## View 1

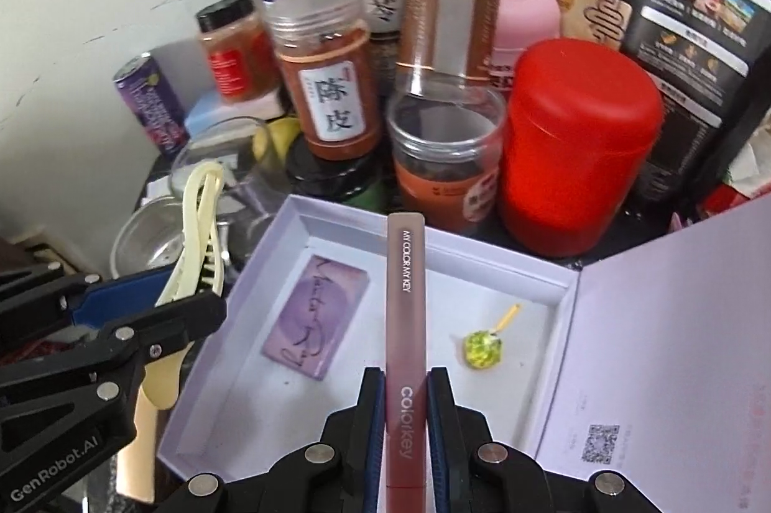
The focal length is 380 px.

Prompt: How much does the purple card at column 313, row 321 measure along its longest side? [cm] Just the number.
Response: 8.9

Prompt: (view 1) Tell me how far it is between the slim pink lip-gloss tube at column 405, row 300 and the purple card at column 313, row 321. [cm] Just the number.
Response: 16.8

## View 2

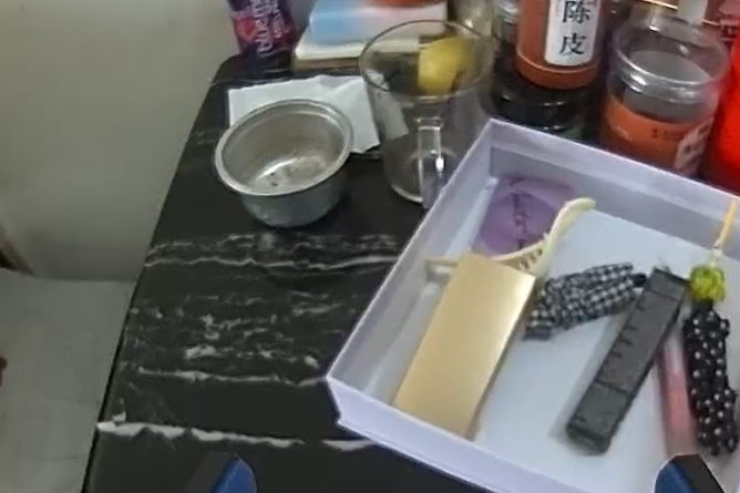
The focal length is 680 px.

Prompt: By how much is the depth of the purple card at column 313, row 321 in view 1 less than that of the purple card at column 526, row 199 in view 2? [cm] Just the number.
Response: 19.1

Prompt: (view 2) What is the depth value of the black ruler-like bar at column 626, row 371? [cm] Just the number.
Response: 37.6

